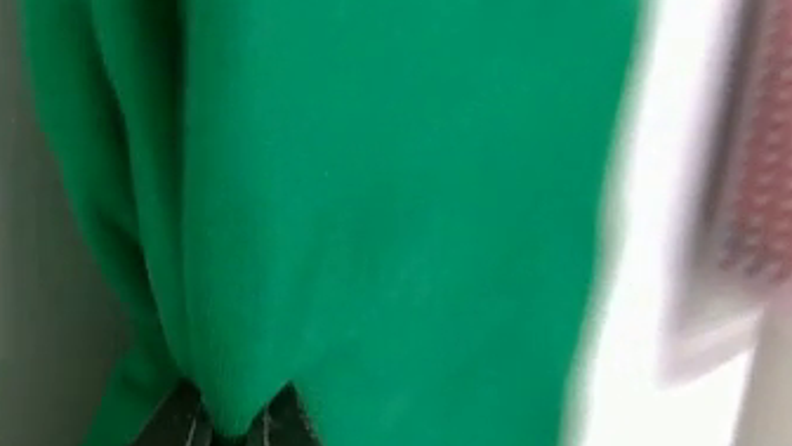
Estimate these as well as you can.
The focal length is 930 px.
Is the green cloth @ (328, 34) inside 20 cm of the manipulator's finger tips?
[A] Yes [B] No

A

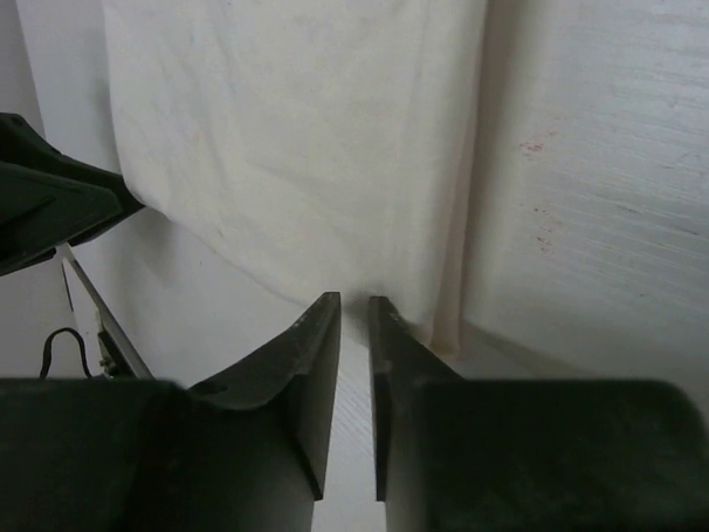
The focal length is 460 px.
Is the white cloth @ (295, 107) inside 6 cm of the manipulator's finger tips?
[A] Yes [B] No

B

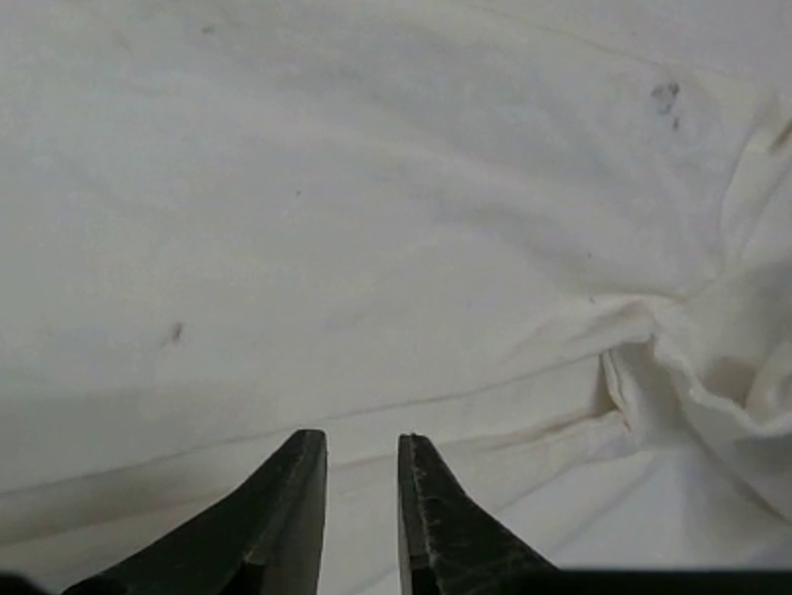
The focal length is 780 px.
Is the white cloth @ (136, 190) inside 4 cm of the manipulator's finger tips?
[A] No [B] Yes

A

